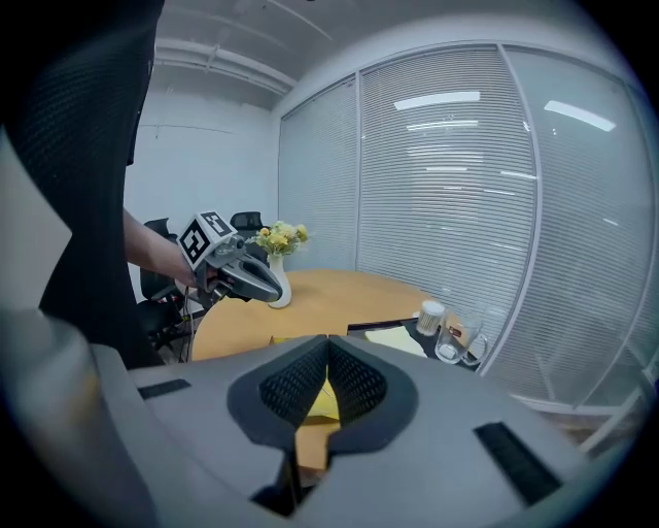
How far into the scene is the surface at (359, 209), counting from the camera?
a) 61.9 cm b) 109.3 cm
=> b
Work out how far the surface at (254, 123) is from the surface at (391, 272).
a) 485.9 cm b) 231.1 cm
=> b
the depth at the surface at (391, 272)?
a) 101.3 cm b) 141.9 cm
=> a
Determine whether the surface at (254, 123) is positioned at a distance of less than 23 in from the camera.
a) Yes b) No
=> b
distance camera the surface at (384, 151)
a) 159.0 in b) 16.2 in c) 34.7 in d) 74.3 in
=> c
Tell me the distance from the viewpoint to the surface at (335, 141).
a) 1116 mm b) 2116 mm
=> a
